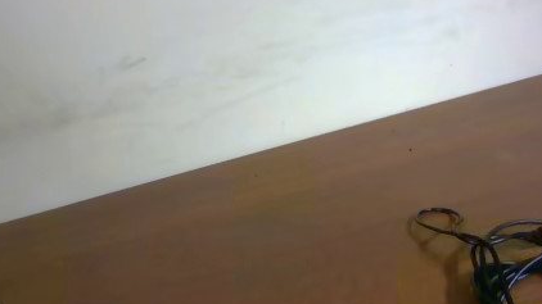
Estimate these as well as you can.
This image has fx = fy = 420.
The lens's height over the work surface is 9.8 inches.
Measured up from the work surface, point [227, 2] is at 8.3 inches.
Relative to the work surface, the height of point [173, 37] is 7.4 inches.
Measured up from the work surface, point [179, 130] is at 2.5 inches.
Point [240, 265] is 0.0 inches above the work surface.
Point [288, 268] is 0.0 inches above the work surface.
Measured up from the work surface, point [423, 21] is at 4.9 inches.
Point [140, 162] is 1.3 inches above the work surface.
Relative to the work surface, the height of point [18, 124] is 5.2 inches.
